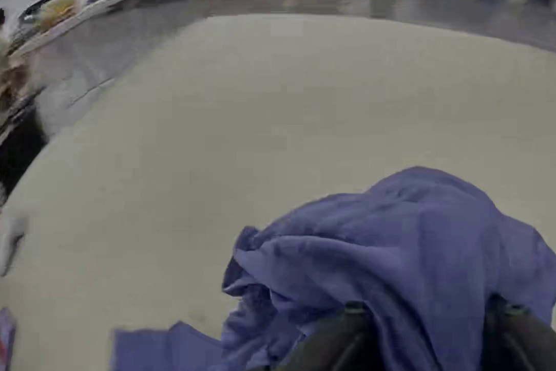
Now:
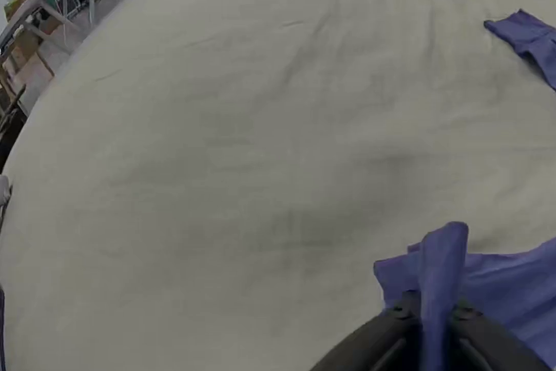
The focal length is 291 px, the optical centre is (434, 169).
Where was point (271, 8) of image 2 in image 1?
[284, 150]
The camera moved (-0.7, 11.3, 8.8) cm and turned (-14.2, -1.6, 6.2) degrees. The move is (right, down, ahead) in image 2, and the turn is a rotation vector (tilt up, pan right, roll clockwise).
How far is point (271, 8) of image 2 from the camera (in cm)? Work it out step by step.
Match in image 1: (284, 150)
Lens distortion: too large to triangulate
Depth: about 32.2 cm
